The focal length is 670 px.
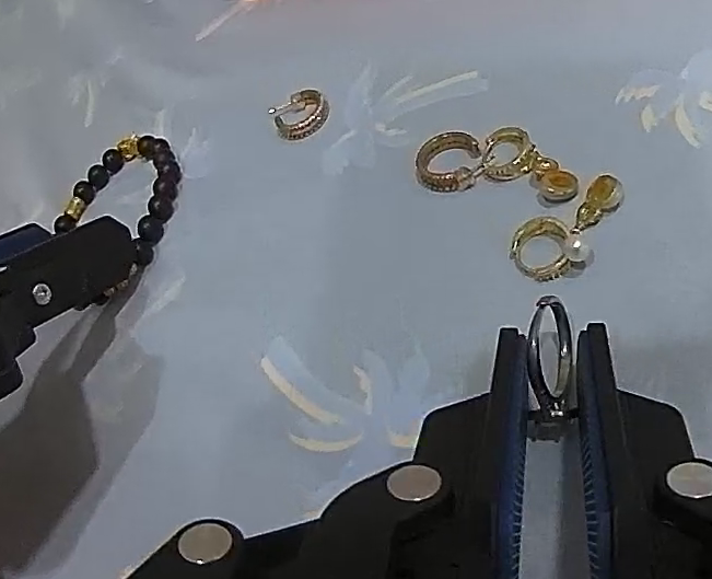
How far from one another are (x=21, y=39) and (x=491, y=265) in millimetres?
383

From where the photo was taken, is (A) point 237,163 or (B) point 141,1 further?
(B) point 141,1

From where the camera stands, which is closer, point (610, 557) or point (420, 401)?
point (610, 557)

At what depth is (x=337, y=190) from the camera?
18.6 centimetres

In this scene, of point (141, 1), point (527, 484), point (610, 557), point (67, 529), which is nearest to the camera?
point (610, 557)

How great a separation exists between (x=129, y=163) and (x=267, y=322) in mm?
108

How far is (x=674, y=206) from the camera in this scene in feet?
0.454

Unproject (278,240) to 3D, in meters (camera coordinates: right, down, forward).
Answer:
(-0.021, -0.013, 0.185)

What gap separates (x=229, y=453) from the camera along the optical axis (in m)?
0.155

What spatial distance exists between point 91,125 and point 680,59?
233 mm

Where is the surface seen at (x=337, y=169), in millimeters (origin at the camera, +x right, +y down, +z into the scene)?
(-6, -34, 191)

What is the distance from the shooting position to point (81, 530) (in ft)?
0.531

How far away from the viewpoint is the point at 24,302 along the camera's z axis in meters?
0.155

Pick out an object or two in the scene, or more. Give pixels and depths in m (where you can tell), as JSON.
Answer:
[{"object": "single gold earring", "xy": [302, 114], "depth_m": 0.213}, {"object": "thin silver ring", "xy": [551, 352]}]

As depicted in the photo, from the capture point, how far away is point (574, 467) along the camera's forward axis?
0.119 metres

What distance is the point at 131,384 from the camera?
0.592ft

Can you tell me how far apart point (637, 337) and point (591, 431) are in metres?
0.042

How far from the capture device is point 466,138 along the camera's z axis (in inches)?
6.78
